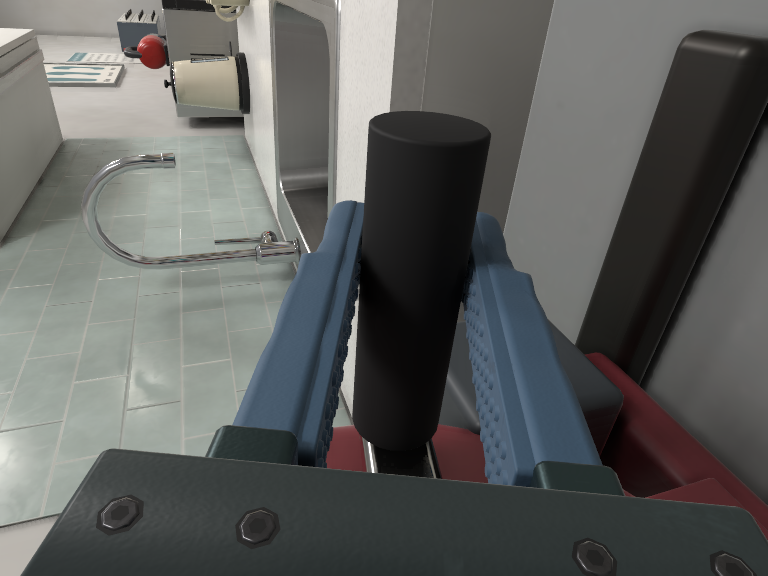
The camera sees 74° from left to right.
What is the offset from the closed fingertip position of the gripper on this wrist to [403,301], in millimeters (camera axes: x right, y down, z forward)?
(-5, 23, -34)

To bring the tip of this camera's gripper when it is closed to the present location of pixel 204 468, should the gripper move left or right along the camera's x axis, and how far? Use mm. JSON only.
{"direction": "left", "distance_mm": 31}

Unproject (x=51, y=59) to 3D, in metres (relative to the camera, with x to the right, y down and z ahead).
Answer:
(-1.867, -1.283, 2.847)

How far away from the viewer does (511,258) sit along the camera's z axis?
405 mm

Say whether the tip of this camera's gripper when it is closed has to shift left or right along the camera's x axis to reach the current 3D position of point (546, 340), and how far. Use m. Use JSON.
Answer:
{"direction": "right", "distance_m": 0.024}

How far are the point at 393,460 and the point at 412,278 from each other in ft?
0.214

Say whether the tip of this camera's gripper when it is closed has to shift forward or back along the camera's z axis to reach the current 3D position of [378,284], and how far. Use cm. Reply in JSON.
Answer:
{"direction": "back", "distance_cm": 3.3}

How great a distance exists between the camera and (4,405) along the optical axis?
703mm

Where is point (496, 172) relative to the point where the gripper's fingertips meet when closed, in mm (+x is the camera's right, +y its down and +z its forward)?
(107, -101, 360)

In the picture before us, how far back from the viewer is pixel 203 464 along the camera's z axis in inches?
2.44

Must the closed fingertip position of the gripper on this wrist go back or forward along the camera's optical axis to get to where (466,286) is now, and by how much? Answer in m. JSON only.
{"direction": "back", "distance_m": 0.028}

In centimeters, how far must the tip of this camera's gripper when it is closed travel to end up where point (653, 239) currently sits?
14.1

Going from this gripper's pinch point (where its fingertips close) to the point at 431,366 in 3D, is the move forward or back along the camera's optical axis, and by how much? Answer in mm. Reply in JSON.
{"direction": "back", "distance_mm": 20}

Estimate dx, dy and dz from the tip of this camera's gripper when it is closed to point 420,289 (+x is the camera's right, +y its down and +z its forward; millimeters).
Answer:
(0, 19, -36)

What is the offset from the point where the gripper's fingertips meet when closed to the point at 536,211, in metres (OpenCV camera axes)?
(0.101, -0.036, 0.200)

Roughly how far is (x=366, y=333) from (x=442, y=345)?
0.072 ft

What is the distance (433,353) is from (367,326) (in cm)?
2.0

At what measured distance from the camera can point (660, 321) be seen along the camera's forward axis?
0.857ft

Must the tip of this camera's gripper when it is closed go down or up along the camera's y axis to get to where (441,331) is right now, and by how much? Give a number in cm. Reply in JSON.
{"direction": "down", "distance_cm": 3.1}

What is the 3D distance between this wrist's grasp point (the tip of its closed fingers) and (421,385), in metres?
0.051
